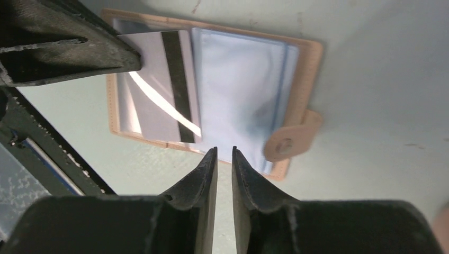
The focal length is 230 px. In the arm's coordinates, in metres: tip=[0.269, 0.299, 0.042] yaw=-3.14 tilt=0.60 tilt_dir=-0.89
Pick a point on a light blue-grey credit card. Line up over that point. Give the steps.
Light blue-grey credit card: at (159, 90)
Where the gripper would land: (236, 137)
Gap right in the image ≈ -0.060 m
Gap up in the image ≈ 0.031 m
Image right, in the arm's axes = (cos(yaw), sin(yaw)) = (cos(-3.14), sin(-3.14)) = (-1.000, -0.002)
Image up, in the arm's axes = (-sin(yaw), cos(yaw)) = (0.002, -1.000)
Move = gap right × image right + gap up × image up = -0.060 × (-1.000, -0.002) + 0.031 × (0.002, -1.000) = (0.060, -0.031) m
New position = tip + move = (0.269, 0.299) + (0.060, -0.031) = (0.329, 0.268) m
Length of the move = √(0.060² + (-0.031)²) = 0.068 m
Lined up already (within 0.02 m)? 0.068 ≥ 0.02, so no
